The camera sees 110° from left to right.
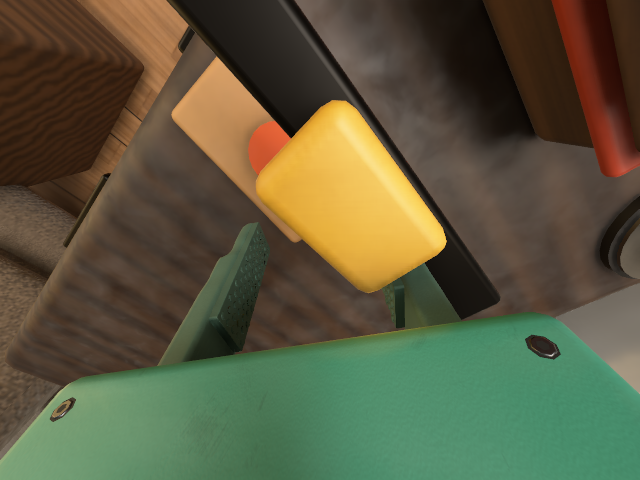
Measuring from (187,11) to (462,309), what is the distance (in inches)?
4.75

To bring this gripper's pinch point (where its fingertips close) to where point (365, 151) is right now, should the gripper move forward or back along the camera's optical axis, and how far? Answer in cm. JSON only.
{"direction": "back", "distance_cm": 10.2}

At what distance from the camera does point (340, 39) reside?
0.147 metres

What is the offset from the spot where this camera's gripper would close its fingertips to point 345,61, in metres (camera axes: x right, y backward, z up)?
(0.023, -0.007, 0.109)

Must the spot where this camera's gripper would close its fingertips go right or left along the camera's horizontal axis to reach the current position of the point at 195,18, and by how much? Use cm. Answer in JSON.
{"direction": "left", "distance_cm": 2.1}

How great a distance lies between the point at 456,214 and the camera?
0.209 meters

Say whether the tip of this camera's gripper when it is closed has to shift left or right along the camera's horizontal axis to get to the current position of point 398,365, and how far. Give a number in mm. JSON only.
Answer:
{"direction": "right", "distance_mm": 19}

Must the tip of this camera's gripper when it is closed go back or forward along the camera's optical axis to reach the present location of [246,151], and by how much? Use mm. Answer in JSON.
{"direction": "forward", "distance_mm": 26}

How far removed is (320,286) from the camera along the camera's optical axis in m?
0.257

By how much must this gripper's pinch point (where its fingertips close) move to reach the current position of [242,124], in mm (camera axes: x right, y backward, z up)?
(-51, -17, 71)

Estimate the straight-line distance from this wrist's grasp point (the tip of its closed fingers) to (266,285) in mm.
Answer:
141

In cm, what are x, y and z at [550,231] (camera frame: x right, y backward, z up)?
(22.3, -21.7, 0.8)

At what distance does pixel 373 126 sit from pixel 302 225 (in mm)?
31

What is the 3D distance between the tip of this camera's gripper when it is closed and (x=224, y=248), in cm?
12.9

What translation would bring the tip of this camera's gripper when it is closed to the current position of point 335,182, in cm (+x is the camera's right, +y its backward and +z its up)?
(0.8, 10.0, -0.1)

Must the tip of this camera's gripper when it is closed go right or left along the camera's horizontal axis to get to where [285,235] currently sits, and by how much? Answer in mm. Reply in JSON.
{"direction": "left", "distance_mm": 29}

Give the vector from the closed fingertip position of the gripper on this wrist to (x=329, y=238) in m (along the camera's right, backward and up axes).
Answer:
(0.008, 0.093, -0.012)

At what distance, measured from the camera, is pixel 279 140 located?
15.4 cm

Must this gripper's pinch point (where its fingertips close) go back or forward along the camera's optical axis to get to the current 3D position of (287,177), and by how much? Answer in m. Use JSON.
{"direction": "back", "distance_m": 0.100}

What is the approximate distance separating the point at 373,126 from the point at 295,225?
0.032 m
